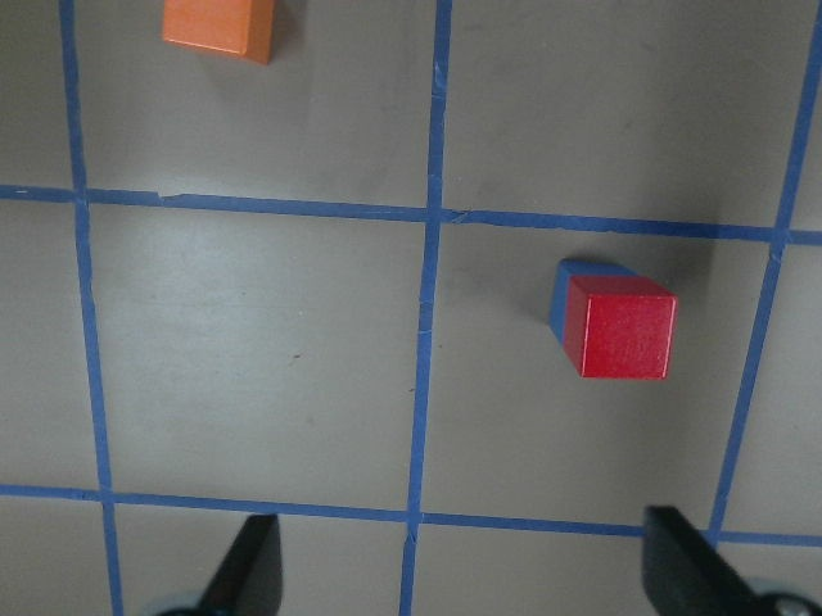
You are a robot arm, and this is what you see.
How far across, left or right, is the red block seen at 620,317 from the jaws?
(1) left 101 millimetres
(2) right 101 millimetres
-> 2
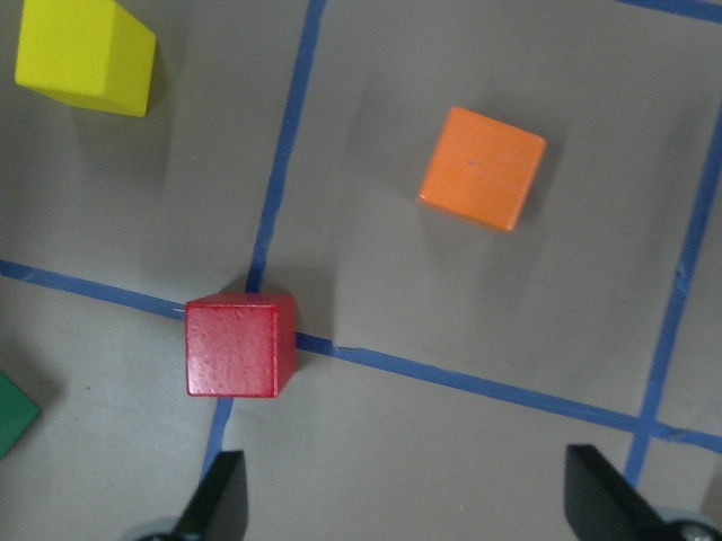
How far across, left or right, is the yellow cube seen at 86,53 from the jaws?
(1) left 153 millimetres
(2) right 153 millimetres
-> 1
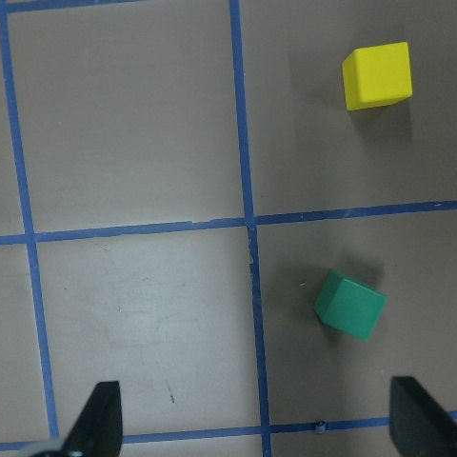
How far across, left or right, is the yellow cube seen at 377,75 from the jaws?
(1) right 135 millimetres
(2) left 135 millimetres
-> 1
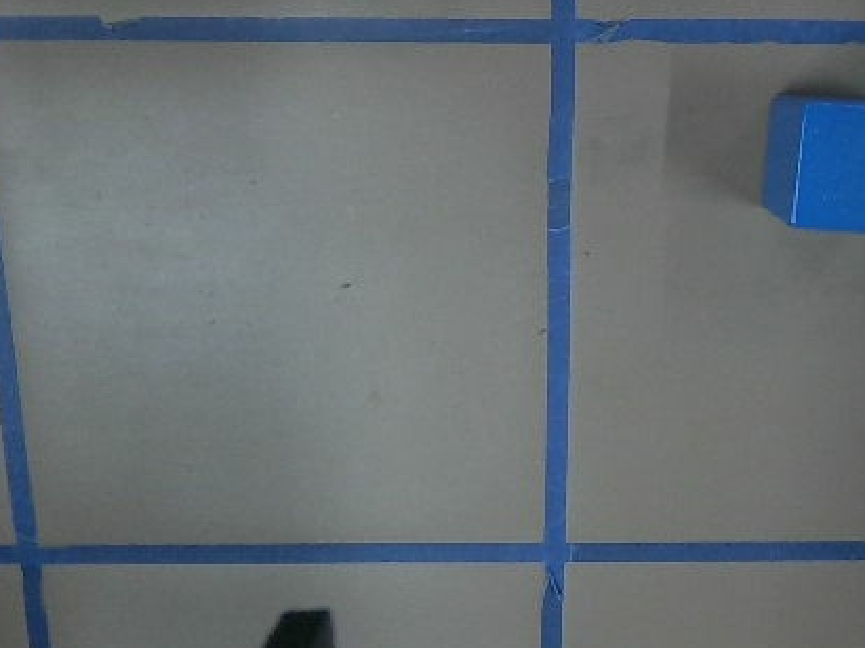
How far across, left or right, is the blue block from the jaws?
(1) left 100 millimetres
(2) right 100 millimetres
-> 2
